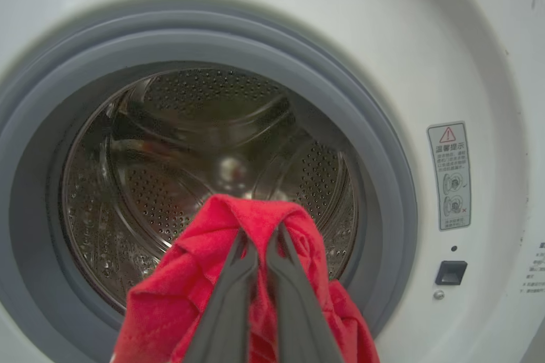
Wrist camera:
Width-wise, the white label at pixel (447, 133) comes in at 2.3 cm.
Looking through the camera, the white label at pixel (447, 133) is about 16.6 cm away.
